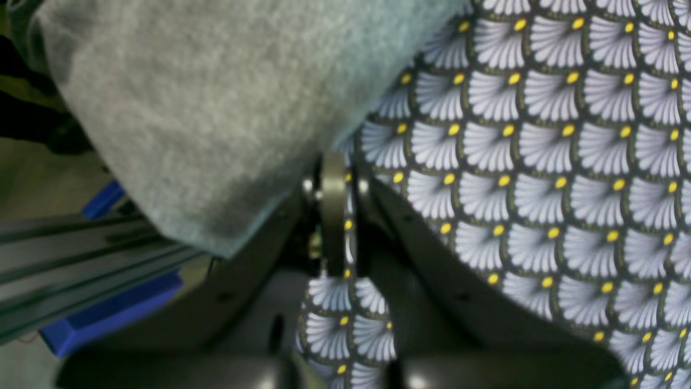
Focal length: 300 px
<question>Which of the surface at (x=166, y=111) and the metal rail seen at (x=81, y=243) is the camera farther from?</question>
<answer>It's the metal rail seen at (x=81, y=243).</answer>
<question>For this image, determine the depth of the surface at (x=667, y=26).</question>
<answer>Looks like 141 mm.</answer>
<question>Determine whether the surface at (x=665, y=241) or the surface at (x=392, y=263) is closer to the camera.</question>
<answer>the surface at (x=392, y=263)</answer>
<question>Looking at this photo, what's the depth of the surface at (x=422, y=333)?</question>
<answer>Maybe 65 mm.</answer>
<question>How far from the camera would you say the surface at (x=91, y=107) is?</question>
<answer>Somewhere near 115 mm.</answer>
<question>Based on this photo, what's the distance between the surface at (x=665, y=241) and the metal rail seen at (x=81, y=243)?</question>
<answer>Close to 374 mm.</answer>
<question>Looking at this photo, what's the depth of the surface at (x=41, y=235)?</question>
<answer>The surface at (x=41, y=235) sits about 208 mm away.</answer>
